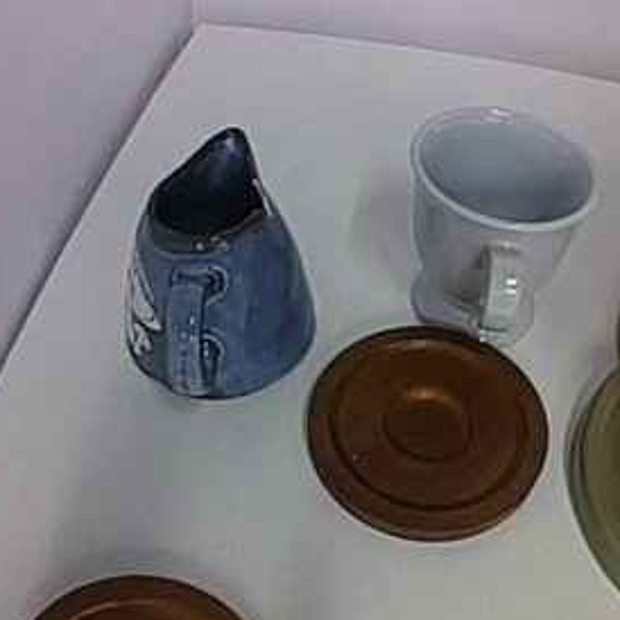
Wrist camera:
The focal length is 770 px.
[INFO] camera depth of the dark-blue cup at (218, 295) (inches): 12.3
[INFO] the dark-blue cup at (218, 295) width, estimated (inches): 3.2
